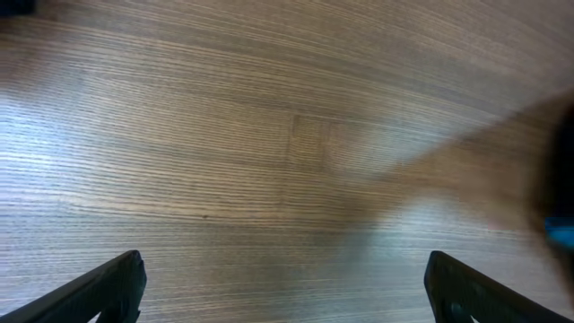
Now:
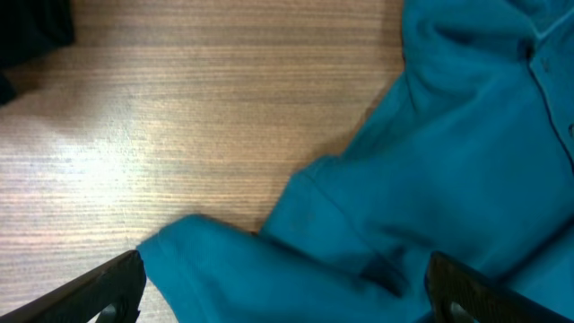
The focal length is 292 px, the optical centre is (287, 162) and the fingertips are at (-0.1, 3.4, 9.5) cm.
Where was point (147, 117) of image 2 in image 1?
[97, 92]
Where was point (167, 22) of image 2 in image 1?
[127, 13]
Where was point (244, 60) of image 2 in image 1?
[194, 58]
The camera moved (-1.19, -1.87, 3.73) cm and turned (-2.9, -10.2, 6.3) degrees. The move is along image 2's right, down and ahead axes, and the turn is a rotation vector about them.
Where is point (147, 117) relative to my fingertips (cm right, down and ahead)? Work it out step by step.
Same point in image 1: (97, 92)
Lens distortion: small
Without the rotation = (97, 92) rotated by (2.9, 10.2, -6.3) degrees = (156, 100)
Disparity in y = 100 - 117 = -17 px
Pixels from centre = 100 - 162 = -62 px
Depth = (focal length · move down - pixels from centre · move ahead) / disparity = (292 · (-1.87) - (-62) · 3.73) / (-17) = (-546.04 - (-231.26)) / (-17) = -314.78 / (-17) = 18.5 cm
Right of the camera = (x - centre x) · depth / focal length = (147 - 287) · 18.5 / 292 = -8.9 cm
Down from the camera = (y - centre y) · depth / focal length = (117 - 162) · 18.5 / 292 = -2.9 cm
Offset = (right, down, depth) - fingertips = (-8.9, -2.9, 18.5) - (-0.1, 3.4, 9.5) = (-8.8, -6.3, 9.0) cm
Between the fingers? no
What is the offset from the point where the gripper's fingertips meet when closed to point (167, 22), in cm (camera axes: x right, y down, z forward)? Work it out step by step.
Same point in image 1: (127, 13)
Lens distortion: small
Without the rotation = (127, 13) rotated by (2.9, 10.2, -6.3) degrees = (171, 22)
Disparity in x = 171 - 167 = 4 px, too small to triangulate
Estimated depth ≈ 19.6 cm
Right of the camera ≈ -8.2 cm
Down from the camera ≈ -9.5 cm
Offset = (right, down, depth) - fingertips = (-8.2, -9.5, 19.6) - (-0.1, 3.4, 9.5) = (-8.1, -12.9, 10.1) cm
Between the fingers? no
